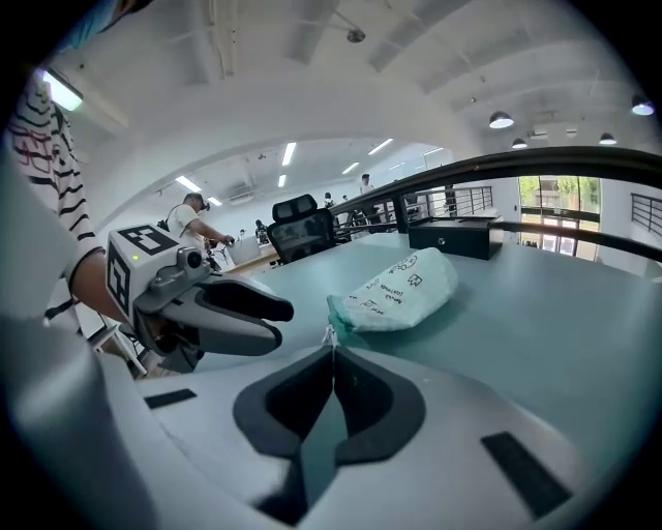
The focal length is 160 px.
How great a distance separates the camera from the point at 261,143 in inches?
69.67

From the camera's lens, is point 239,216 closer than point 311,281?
No

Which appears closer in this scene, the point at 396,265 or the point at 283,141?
the point at 396,265

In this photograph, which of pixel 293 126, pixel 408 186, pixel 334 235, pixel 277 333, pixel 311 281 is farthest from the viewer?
pixel 293 126

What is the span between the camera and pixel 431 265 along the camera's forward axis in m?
0.205

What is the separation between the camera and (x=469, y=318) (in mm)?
169

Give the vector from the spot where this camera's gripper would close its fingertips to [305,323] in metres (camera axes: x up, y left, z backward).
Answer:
(-0.049, 0.043, -0.173)

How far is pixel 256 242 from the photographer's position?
1741mm

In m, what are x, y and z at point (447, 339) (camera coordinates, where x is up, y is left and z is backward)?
(-0.086, -0.140, -0.156)

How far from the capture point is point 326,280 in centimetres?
45.0

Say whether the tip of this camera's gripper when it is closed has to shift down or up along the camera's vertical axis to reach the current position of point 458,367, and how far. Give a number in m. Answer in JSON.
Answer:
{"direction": "down", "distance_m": 0.049}

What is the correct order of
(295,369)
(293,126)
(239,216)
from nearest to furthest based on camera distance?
(295,369), (293,126), (239,216)

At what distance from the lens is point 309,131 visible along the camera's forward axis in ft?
6.395

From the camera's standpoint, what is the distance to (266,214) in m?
5.123

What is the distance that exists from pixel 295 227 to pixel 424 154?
544.6 centimetres

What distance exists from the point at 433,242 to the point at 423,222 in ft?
0.412

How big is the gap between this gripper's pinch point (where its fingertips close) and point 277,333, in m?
0.039

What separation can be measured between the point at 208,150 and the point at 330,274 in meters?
2.549

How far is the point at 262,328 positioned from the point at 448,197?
5479 mm

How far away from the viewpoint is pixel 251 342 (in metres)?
0.105

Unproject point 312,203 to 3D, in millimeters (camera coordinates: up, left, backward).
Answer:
(528, 159, -1207)

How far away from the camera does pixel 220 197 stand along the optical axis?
455.5cm

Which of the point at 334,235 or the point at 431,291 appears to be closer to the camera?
the point at 431,291

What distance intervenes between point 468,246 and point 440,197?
193.27 inches

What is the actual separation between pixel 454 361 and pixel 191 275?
0.291m

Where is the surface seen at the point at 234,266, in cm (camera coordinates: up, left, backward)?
(2.3, 109.3, -157.6)

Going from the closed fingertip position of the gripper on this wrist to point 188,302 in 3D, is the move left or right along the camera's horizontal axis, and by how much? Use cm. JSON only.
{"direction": "left", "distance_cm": 11.8}
